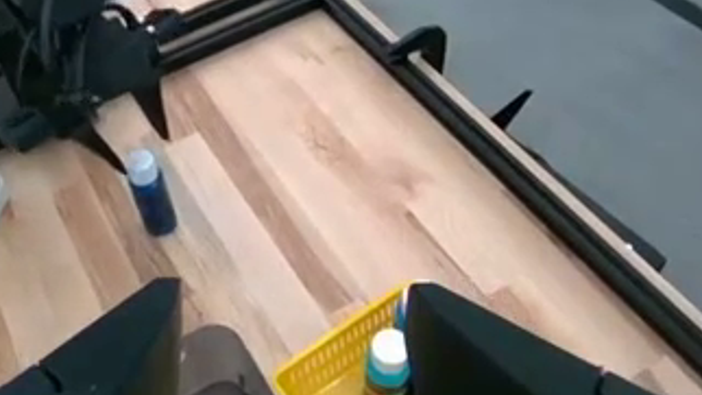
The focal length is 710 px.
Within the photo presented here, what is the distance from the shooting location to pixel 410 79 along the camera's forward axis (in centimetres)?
81.7

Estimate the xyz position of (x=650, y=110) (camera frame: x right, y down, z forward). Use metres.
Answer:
(0.778, -0.233, 2.030)

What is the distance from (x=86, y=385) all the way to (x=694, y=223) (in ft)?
6.276

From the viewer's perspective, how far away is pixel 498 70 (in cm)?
213.2

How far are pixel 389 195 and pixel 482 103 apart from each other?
1380mm

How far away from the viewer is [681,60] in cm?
215.7

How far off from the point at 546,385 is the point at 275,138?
0.714 meters

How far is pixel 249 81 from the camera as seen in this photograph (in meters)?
0.831

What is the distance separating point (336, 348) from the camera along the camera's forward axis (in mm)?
582

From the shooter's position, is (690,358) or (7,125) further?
(7,125)

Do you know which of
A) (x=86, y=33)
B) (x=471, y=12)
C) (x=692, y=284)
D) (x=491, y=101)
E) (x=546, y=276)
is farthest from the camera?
(x=471, y=12)

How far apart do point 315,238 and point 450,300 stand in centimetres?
59.9

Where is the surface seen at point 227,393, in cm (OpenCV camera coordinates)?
(-10.5, 16.6, 59.4)

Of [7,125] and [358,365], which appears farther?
[7,125]

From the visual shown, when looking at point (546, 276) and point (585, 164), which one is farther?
point (585, 164)

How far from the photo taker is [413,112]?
80.0 centimetres

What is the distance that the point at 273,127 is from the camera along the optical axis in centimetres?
78.6

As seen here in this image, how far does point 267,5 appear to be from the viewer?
0.898 meters

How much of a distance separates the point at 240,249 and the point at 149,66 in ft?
0.727

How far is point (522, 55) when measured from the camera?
217.3 cm

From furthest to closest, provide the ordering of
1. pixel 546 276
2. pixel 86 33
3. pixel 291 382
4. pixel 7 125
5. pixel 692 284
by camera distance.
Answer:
pixel 692 284, pixel 7 125, pixel 546 276, pixel 291 382, pixel 86 33

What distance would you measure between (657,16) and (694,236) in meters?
0.809

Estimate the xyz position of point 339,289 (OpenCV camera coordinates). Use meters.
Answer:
(-0.014, 0.084, 0.662)
